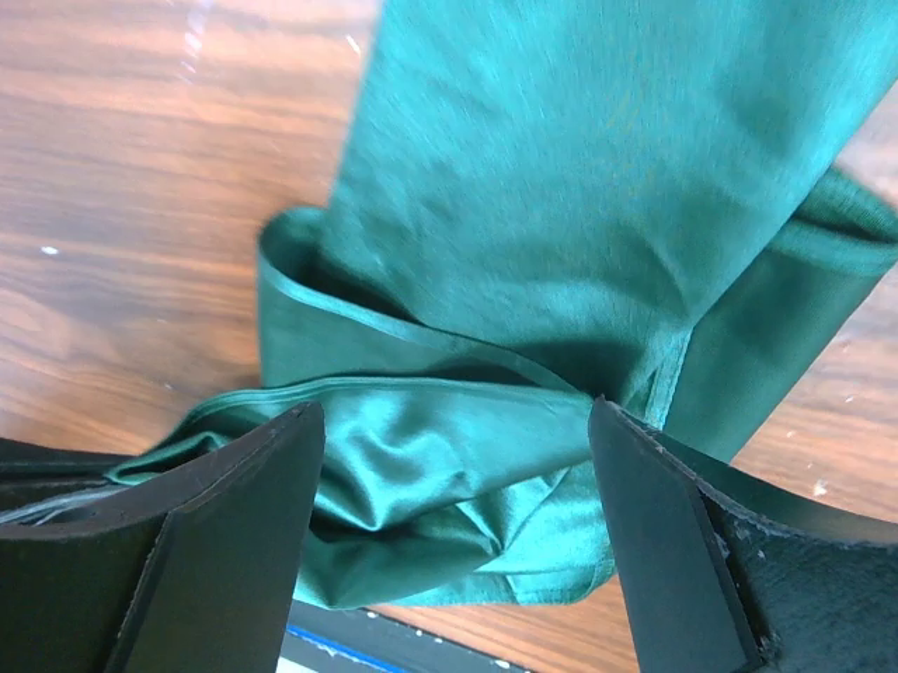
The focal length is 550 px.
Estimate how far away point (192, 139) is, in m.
0.211
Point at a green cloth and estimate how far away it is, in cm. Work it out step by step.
Pixel: (587, 204)
Edges: (346, 155), (773, 405)
Size in pixels = sqrt((773 - 346)**2 + (405 - 155)**2) = 495 px
Physical size ~ 16.7 cm
Depth = focal length * physical size / size in pixels = 550 * 16.7 / 495 = 18.6 cm
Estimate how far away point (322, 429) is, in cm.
15.0
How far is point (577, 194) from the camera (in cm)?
17.2
